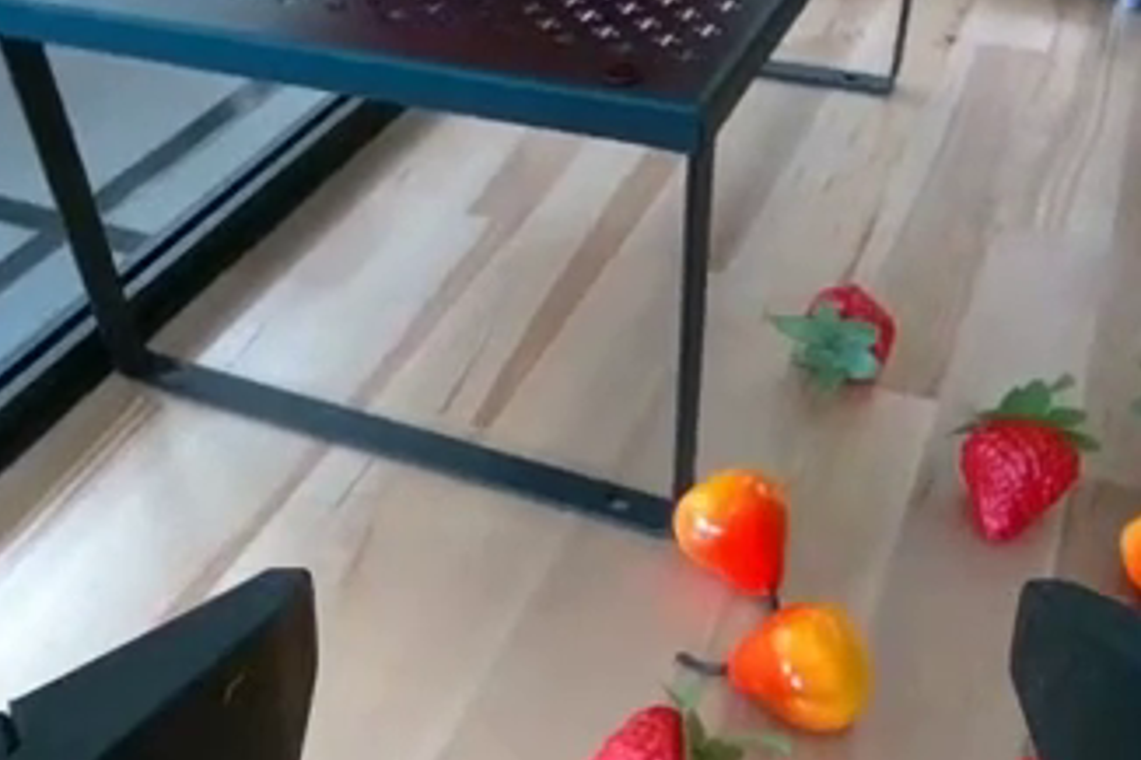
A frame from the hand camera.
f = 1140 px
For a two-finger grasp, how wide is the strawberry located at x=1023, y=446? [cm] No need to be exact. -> It's about 4cm across.
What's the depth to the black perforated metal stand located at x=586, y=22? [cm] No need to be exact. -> 29cm.
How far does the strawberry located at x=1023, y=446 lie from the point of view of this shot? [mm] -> Roughly 326mm.
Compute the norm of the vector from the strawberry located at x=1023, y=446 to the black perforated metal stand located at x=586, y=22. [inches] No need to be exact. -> It comes to 7in.
